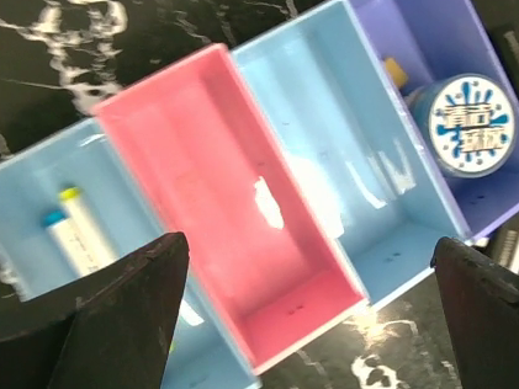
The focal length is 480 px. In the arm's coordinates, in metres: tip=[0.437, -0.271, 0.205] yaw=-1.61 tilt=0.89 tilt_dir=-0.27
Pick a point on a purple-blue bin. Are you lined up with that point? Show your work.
Purple-blue bin: pixel (417, 12)
Where the gripper would land, going straight down: (238, 208)
Gap right in the image ~ 0.121 m
Gap up in the image ~ 0.140 m
Image right, in the arm's axes = (cos(yaw), sin(yaw)) = (cos(-1.61), sin(-1.61)) = (-0.039, -0.999)
Image up, in the arm's axes = (-sin(yaw), cos(yaw)) = (0.999, -0.039)
Move = gap right * image right + gap up * image up = 0.121 * (-0.039, -0.999) + 0.140 * (0.999, -0.039) = (0.135, -0.126) m
Goal = tip + move = (0.437, -0.271) + (0.135, -0.126) = (0.572, -0.397) m
Length of the move = sqrt(0.135**2 + (-0.126)**2) = 0.185 m
Lined up (within 0.02 m)? 0.185 >= 0.02, so no
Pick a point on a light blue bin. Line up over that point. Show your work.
Light blue bin: pixel (367, 175)
Where the gripper would land, going straight down: (238, 208)
Gap right in the image ~ 0.092 m
Gap up in the image ~ 0.024 m
Image right, in the arm's axes = (cos(yaw), sin(yaw)) = (cos(-1.61), sin(-1.61)) = (-0.039, -0.999)
Image up, in the arm's axes = (-sin(yaw), cos(yaw)) = (0.999, -0.039)
Move = gap right * image right + gap up * image up = 0.092 * (-0.039, -0.999) + 0.024 * (0.999, -0.039) = (0.020, -0.093) m
Goal = tip + move = (0.437, -0.271) + (0.020, -0.093) = (0.457, -0.364) m
Length of the move = sqrt(0.020**2 + (-0.093)**2) = 0.095 m
Lined up to begin with (within 0.02 m)? 0.095 >= 0.02, so no
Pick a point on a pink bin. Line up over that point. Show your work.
Pink bin: pixel (189, 132)
Where the gripper would land, going straight down: (238, 208)
Gap right in the image ~ -0.034 m
Gap up in the image ~ 0.051 m
Image right, in the arm's axes = (cos(yaw), sin(yaw)) = (cos(-1.61), sin(-1.61)) = (-0.039, -0.999)
Image up, in the arm's axes = (-sin(yaw), cos(yaw)) = (0.999, -0.039)
Move = gap right * image right + gap up * image up = -0.034 * (-0.039, -0.999) + 0.051 * (0.999, -0.039) = (0.052, 0.032) m
Goal = tip + move = (0.437, -0.271) + (0.052, 0.032) = (0.489, -0.239) m
Length of the move = sqrt(0.052**2 + 0.032**2) = 0.061 m
Lined up to begin with (within 0.02 m)? 0.061 >= 0.02, so no
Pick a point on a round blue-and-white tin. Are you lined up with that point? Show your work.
Round blue-and-white tin: pixel (462, 113)
Where the gripper would land, going straight down: (238, 208)
Gap right in the image ~ 0.126 m
Gap up in the image ~ 0.062 m
Image right, in the arm's axes = (cos(yaw), sin(yaw)) = (cos(-1.61), sin(-1.61)) = (-0.039, -0.999)
Image up, in the arm's axes = (-sin(yaw), cos(yaw)) = (0.999, -0.039)
Move = gap right * image right + gap up * image up = 0.126 * (-0.039, -0.999) + 0.062 * (0.999, -0.039) = (0.057, -0.128) m
Goal = tip + move = (0.437, -0.271) + (0.057, -0.128) = (0.494, -0.399) m
Length of the move = sqrt(0.057**2 + (-0.128)**2) = 0.140 m
Lined up (within 0.02 m)? 0.140 >= 0.02, so no
